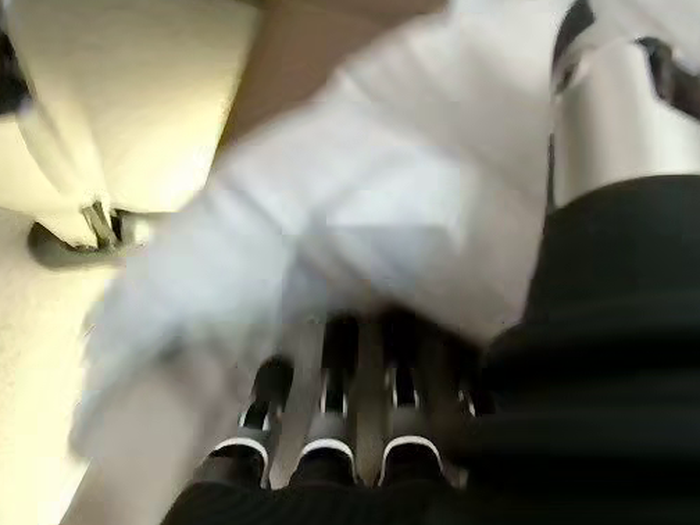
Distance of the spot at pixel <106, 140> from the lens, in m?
0.488 m
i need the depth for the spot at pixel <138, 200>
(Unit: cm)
47.8 cm
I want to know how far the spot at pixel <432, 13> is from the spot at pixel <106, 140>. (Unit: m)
0.368 m
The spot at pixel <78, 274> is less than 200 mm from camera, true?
no
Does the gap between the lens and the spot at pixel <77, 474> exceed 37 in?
no
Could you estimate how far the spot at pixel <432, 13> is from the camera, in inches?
14.9 in
